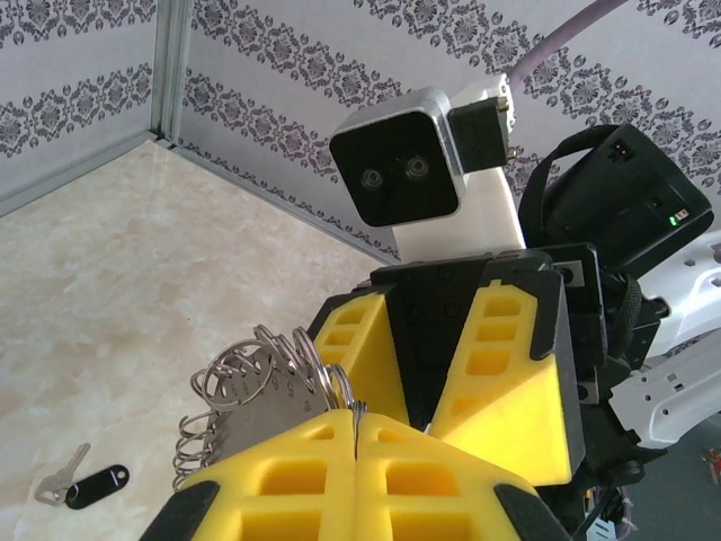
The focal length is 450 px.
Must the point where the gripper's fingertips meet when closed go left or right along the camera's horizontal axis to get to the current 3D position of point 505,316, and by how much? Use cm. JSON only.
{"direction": "right", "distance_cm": 4.6}

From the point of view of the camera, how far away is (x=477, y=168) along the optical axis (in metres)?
0.16

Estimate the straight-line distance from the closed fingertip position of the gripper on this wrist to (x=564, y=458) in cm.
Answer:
5.6

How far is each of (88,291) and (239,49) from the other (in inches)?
17.34

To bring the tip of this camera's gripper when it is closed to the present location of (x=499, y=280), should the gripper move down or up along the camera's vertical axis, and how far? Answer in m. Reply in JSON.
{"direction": "up", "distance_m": 0.032}

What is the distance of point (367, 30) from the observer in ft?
2.04

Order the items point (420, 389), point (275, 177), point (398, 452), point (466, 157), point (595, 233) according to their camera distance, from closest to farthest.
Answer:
point (398, 452), point (466, 157), point (420, 389), point (595, 233), point (275, 177)

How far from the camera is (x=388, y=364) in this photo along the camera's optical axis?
0.16 metres

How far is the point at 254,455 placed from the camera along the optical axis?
7.2cm

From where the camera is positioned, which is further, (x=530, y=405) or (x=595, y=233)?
(x=595, y=233)

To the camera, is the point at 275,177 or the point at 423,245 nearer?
the point at 423,245

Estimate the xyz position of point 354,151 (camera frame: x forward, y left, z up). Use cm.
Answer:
(16.2, 0.0, 4.5)

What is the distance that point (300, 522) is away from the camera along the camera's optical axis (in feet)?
0.20

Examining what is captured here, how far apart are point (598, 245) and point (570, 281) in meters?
0.06

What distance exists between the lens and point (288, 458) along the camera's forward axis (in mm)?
72

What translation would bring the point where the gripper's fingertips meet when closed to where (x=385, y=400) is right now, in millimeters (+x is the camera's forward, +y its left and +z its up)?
(60, -11, -10)

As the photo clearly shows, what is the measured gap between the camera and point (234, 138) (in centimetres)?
79.3

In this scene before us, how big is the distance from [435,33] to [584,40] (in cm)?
18.8

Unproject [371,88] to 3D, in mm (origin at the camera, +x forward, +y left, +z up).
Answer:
(667, -28, 280)

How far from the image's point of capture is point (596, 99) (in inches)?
23.03

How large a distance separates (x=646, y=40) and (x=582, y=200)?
1.558ft

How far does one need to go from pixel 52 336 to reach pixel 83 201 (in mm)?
224

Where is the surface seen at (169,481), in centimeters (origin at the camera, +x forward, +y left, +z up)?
(39.8, 16.6, -18.8)

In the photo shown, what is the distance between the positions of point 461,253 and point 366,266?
52.9 cm

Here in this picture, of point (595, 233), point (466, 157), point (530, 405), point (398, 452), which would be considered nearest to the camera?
point (398, 452)

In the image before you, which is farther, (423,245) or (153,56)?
(153,56)

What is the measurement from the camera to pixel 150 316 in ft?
1.67
